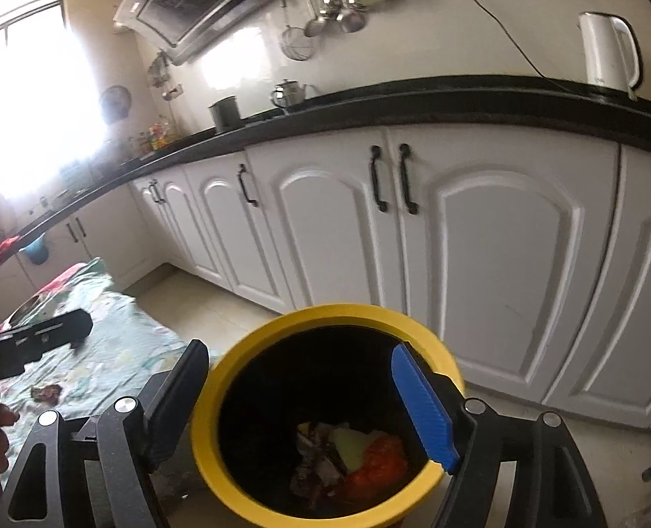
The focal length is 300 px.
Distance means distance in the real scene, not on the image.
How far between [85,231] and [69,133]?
93.4 cm

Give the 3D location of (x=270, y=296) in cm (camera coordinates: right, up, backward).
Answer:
(-19.6, -11.6, -104.6)

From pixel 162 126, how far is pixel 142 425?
2127 millimetres

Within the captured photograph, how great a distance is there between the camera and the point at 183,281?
1630 mm

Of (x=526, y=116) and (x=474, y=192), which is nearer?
(x=526, y=116)

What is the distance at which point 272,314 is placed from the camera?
122.2cm

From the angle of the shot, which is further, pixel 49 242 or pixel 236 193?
pixel 49 242

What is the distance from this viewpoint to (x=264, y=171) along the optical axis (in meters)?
0.703

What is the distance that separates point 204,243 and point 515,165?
3.745 ft

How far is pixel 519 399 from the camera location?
59.8cm

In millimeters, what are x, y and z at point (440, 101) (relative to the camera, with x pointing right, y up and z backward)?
(172, 234, -359)

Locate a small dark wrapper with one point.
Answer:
(46, 393)

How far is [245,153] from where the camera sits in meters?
0.708

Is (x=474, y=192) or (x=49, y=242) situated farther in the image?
(x=49, y=242)

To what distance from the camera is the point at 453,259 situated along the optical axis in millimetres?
514

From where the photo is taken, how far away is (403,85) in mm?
870

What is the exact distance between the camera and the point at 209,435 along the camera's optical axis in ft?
0.789

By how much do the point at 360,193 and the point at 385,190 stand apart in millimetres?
60
